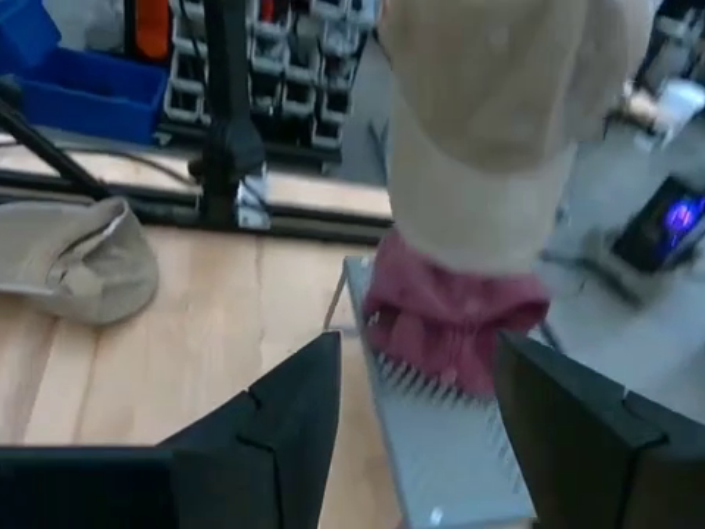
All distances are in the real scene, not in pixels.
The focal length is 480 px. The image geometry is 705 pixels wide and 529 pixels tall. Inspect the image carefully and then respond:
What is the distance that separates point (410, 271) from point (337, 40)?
1.968m

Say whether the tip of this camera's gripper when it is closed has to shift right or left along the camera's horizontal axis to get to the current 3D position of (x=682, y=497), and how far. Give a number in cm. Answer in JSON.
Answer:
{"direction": "right", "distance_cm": 2.1}

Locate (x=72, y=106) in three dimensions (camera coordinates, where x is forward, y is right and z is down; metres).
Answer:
(2.091, -1.223, -0.691)

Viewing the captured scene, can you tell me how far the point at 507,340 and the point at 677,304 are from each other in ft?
10.348

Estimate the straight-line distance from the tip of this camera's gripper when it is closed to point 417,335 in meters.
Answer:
0.361

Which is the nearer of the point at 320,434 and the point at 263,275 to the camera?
the point at 320,434

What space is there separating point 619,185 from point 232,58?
3.803 meters

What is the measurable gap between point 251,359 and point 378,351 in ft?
0.651

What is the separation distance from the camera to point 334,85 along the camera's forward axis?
90.98 inches

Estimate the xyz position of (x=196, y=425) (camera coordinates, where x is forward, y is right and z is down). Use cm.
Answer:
(6.4, -2.1, 2.2)

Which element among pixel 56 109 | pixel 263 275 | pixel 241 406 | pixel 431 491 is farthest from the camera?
pixel 56 109

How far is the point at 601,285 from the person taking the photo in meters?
2.557

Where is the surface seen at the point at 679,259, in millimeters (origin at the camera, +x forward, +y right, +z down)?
(2578, 1847, -29)

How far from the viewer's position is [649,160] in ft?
13.816

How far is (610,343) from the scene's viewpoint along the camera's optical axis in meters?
2.210

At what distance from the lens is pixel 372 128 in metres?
3.083

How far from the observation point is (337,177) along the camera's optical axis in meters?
2.515

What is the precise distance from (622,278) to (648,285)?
0.439 ft

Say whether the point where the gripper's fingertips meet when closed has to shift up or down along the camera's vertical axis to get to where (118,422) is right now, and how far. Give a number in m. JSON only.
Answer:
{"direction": "down", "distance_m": 0.148}

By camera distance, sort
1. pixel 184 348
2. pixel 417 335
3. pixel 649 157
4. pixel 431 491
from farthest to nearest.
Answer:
1. pixel 649 157
2. pixel 184 348
3. pixel 417 335
4. pixel 431 491

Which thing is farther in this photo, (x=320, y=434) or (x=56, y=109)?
(x=56, y=109)

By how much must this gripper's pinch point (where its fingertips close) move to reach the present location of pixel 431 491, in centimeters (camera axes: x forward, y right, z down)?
(29.1, 5.3, 17.5)

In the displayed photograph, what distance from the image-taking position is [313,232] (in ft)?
2.647

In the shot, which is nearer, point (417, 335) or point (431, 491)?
point (431, 491)

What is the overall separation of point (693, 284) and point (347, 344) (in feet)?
10.084

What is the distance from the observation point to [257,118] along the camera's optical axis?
2.369 m

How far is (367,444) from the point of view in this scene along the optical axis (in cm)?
56.7
